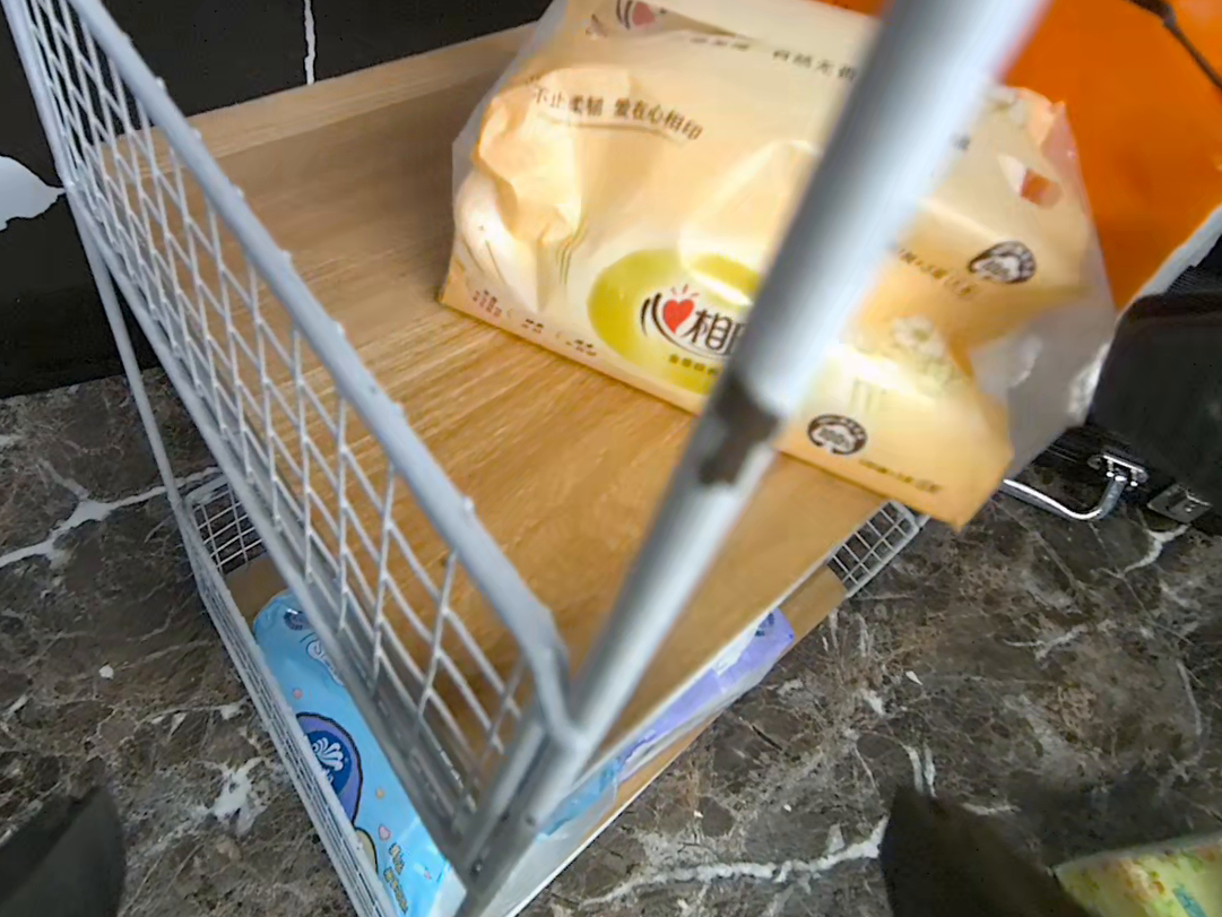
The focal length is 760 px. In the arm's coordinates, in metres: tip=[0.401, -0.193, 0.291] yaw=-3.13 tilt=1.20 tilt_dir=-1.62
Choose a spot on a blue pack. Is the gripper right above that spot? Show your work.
Blue pack: at (418, 880)
Spot straight below the gripper: (487, 886)
Offset right in the image ≈ -0.003 m
Offset up in the image ≈ 0.038 m
Image right, in the arm's axes = (cos(yaw), sin(yaw)) = (cos(-3.13), sin(-3.13)) = (-1.000, -0.012)
Image up, in the arm's axes = (-sin(yaw), cos(yaw)) = (0.012, -1.000)
Move = offset right · image right + offset up · image up = -0.003 · (-1.000, -0.012) + 0.038 · (0.012, -1.000) = (0.003, -0.038) m
Goal = tip + move = (0.401, -0.193) + (0.003, -0.038) = (0.404, -0.231) m
Length of the move = √(0.003² + (-0.038)²) = 0.038 m
Lined up (within 0.02 m)? 0.038 ≥ 0.02, so no
